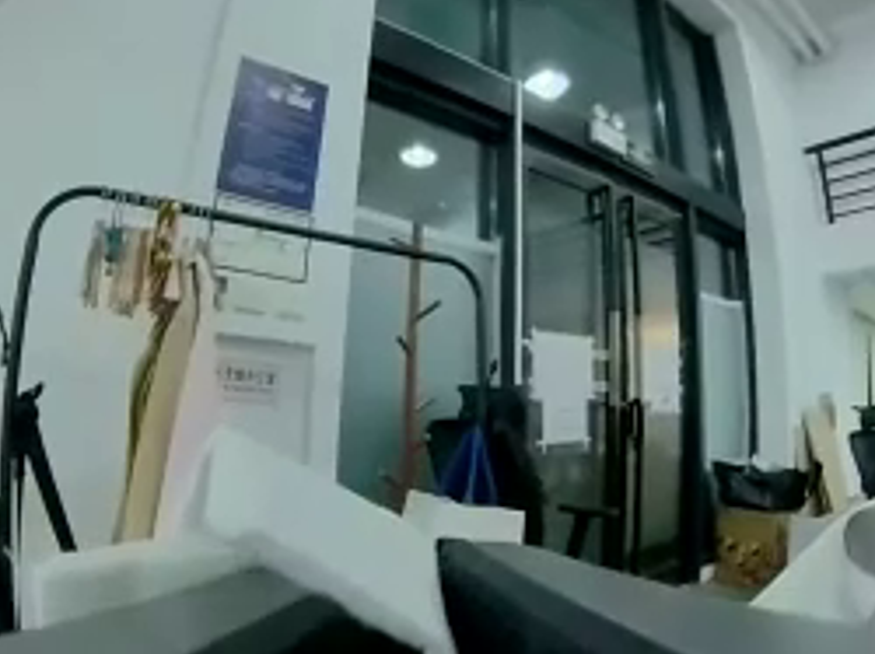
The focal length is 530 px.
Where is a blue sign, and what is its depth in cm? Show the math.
Location: (274, 134)
Edge pixels: (229, 126), (318, 144)
Size in pixels = sqrt((318 - 229)**2 + (144 - 126)**2) = 91 px
True size ~ 27.9 cm
Depth = focal length * true size / size in pixels = 530 * 27.9 / 91 = 162.5 cm
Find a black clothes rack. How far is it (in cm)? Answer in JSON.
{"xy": [110, 197], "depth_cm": 94.4}
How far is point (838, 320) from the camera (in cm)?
470.6
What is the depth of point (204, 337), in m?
0.796
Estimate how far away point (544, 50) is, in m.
3.134
